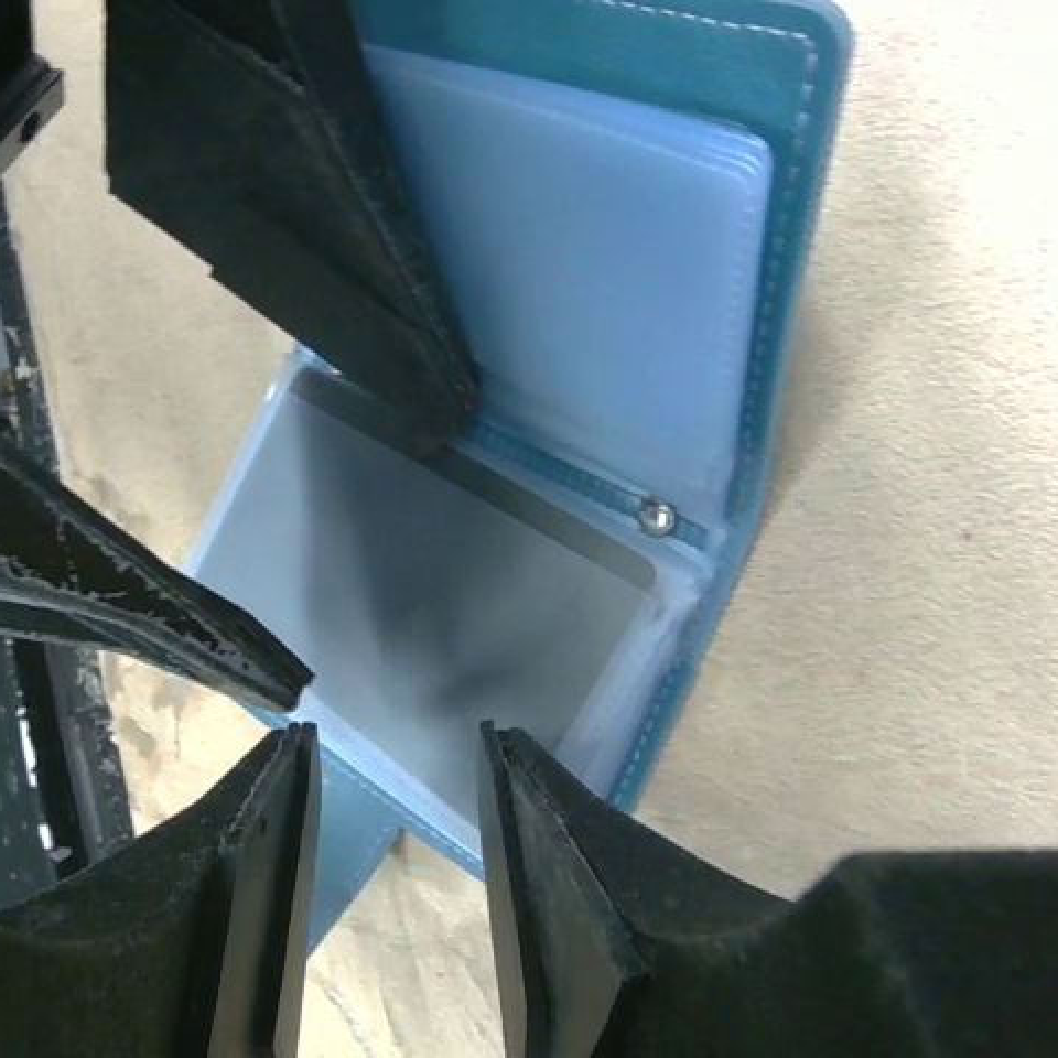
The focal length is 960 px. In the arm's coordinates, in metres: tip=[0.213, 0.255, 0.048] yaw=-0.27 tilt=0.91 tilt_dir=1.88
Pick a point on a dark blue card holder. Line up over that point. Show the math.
Dark blue card holder: at (488, 583)
Going straight down, the gripper lands at: (477, 745)
Error right in the image ≈ 0.000 m
Error up in the image ≈ 0.028 m
Image right, in the arm's axes = (cos(yaw), sin(yaw)) = (cos(-0.27), sin(-0.27)) = (0.964, -0.267)
Image up, in the arm's axes = (-sin(yaw), cos(yaw)) = (0.267, 0.964)
Move = error right · image right + error up · image up = 0.000 · (0.964, -0.267) + 0.028 · (0.267, 0.964) = (0.007, 0.027) m
Goal = tip + move = (0.213, 0.255) + (0.007, 0.027) = (0.220, 0.282) m
Distance to move = √(0.007² + 0.027²) = 0.028 m
Already lined up (within 0.02 m)? 0.028 ≥ 0.02, so no
